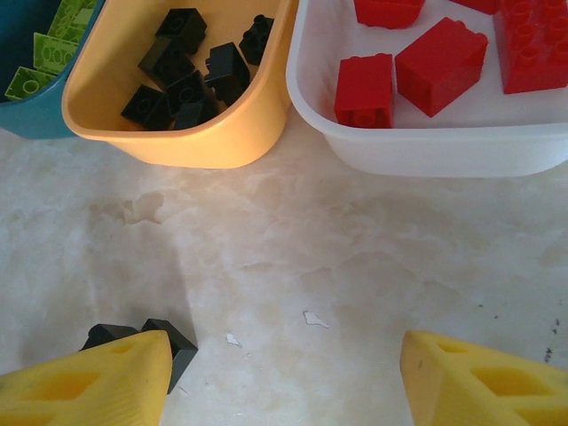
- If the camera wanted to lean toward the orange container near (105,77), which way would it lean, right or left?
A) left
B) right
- A) left
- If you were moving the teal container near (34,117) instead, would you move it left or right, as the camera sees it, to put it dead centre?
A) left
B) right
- B) right
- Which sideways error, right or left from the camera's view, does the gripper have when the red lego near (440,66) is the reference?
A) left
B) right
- A) left
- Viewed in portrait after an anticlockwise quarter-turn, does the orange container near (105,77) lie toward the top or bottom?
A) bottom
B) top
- A) bottom
